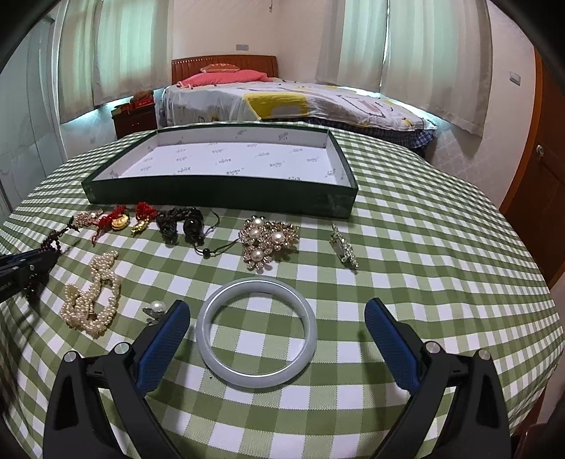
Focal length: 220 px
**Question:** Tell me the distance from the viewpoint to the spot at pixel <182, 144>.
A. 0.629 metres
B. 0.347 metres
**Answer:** B.

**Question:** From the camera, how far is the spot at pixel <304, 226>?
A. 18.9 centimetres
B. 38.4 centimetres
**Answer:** A.

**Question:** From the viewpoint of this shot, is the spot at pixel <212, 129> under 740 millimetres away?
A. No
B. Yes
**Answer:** B.

